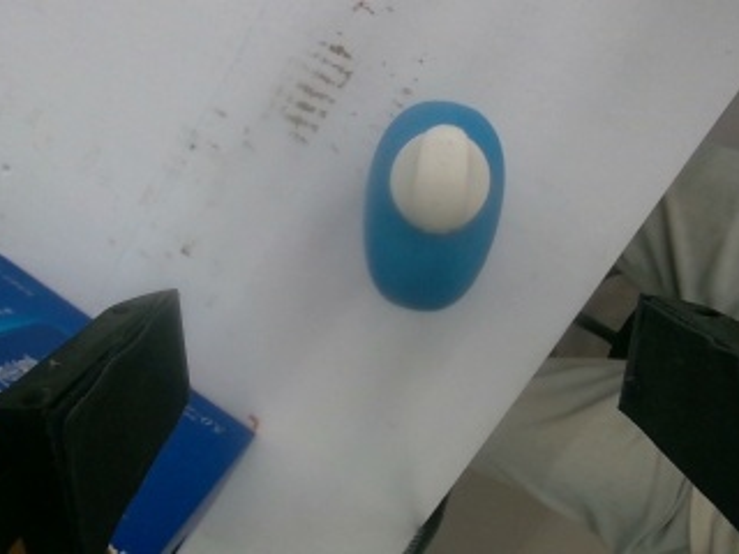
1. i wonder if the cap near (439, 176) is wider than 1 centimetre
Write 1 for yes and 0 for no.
1
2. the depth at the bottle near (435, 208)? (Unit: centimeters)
16.3 centimetres
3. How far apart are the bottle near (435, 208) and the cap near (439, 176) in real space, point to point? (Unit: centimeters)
1.1 centimetres
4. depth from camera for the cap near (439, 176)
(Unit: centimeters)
15.8 centimetres
